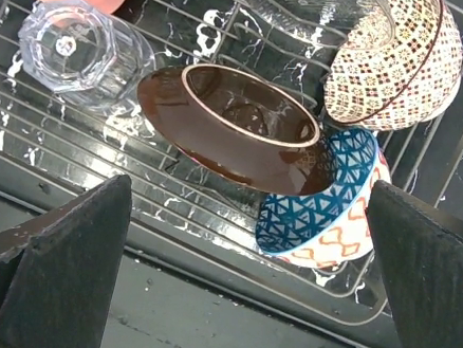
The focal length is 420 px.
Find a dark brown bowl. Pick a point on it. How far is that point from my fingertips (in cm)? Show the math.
Where the fingertips would meet: at (245, 190), depth ≈ 14.9 cm
Dark brown bowl: at (233, 122), depth ≈ 26.2 cm
Forward = object depth - fingertip depth = 26.2 - 14.9 = 11.3 cm
Right of the fingertips ≈ -0.9 cm
Down from the fingertips ≈ -2.9 cm
Straight-line distance = √(forward² + right² + down²) = √(11.3² + (-0.9)² + (-2.9)²) = 11.7 cm
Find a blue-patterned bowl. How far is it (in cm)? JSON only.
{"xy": [320, 230], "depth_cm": 25.9}
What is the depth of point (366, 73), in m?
0.31
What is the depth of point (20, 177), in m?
0.39
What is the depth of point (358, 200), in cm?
25.6
